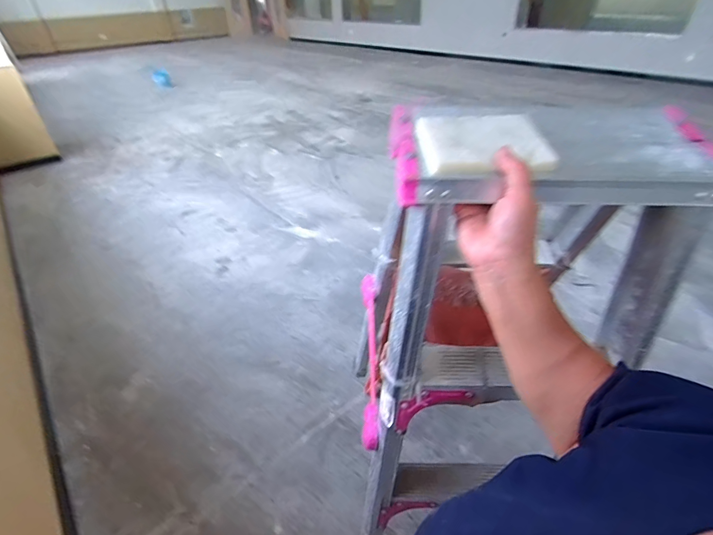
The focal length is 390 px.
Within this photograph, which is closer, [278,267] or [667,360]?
[667,360]

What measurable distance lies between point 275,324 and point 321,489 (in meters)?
0.824

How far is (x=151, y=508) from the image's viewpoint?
4.217 feet

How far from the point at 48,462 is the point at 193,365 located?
1.882 feet

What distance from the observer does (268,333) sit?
1.893 meters

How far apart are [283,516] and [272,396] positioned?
450mm

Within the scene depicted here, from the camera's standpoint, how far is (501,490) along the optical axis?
1.086ft

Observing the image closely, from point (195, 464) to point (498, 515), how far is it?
138.3 cm

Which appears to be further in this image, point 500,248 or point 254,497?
point 254,497

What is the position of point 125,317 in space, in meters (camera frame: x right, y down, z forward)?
(-1.188, 0.259, 2.005)

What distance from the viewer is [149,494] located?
1.321 m

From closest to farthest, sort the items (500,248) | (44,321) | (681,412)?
(681,412), (500,248), (44,321)

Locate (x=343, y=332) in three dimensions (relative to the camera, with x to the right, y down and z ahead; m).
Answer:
(-0.064, 0.319, 1.914)

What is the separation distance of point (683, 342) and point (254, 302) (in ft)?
6.564

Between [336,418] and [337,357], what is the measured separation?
29.8 centimetres

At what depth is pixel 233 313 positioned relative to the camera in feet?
6.578

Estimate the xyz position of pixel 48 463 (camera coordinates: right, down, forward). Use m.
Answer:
(-1.060, 0.676, 1.343)

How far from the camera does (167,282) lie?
2.208 m

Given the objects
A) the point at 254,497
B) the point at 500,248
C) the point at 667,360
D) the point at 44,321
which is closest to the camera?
the point at 500,248

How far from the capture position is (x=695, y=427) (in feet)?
0.802

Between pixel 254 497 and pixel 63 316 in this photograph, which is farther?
pixel 63 316

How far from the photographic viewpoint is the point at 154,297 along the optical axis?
2.098 m

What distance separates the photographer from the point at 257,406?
156.0 cm
